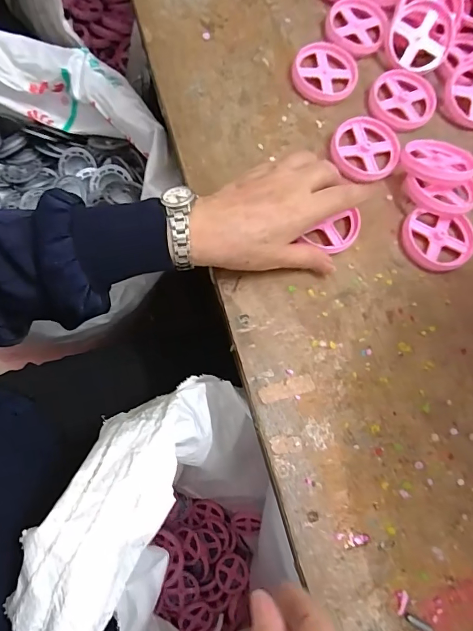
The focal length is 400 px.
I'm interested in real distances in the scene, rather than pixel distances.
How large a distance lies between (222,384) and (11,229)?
227mm

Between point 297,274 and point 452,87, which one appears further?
point 452,87

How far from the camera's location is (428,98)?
47.4 centimetres

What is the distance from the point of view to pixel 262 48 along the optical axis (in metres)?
0.461

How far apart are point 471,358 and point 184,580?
604mm

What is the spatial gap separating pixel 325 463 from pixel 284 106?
34.5cm

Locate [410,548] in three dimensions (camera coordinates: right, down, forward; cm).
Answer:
(13.1, 18.3, 31.8)

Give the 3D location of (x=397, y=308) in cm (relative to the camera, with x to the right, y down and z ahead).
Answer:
(13.7, -0.1, 39.0)

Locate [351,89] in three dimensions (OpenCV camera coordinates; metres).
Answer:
(0.108, -0.221, 0.460)

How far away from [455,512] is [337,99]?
396 mm

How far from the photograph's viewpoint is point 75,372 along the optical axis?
1.535 feet

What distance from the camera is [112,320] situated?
469 millimetres

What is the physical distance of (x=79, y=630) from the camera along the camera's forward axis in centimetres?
20.6

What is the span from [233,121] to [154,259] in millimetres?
186

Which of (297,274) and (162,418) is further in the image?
(297,274)

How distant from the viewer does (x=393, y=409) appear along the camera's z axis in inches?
13.96

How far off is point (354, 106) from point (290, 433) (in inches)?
13.11

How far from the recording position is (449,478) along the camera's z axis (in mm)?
344

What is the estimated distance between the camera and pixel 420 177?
1.393 feet

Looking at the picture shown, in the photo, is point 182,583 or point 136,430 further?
point 182,583

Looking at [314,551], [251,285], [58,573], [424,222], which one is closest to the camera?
[58,573]

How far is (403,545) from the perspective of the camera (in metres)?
0.317

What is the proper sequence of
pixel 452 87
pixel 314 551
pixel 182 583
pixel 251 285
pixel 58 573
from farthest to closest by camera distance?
pixel 182 583 > pixel 452 87 > pixel 251 285 > pixel 314 551 > pixel 58 573
